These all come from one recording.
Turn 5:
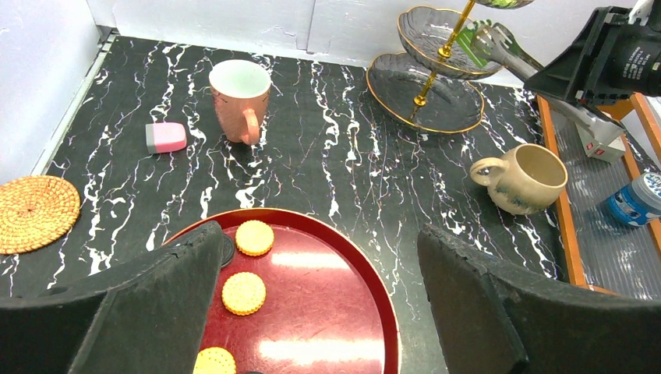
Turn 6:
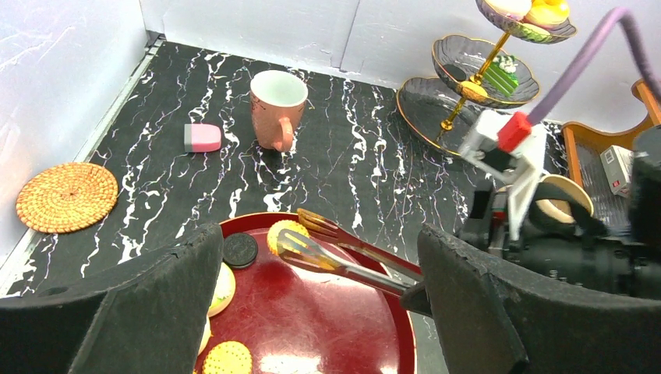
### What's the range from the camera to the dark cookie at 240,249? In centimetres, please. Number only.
41.3

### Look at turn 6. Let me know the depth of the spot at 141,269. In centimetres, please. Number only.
9.0

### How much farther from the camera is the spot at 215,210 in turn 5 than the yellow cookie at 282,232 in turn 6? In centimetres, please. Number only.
8.7

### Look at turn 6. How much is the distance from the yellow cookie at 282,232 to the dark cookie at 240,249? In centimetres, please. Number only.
8.1

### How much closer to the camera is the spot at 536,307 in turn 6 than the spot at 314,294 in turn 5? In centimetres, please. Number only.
33.9

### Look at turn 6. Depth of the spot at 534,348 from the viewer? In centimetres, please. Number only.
6.7

